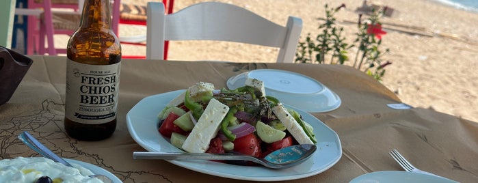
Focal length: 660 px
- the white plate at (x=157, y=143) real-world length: 240 mm
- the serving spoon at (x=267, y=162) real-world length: 200 mm
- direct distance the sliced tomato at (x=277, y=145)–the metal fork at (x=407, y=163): 182 mm
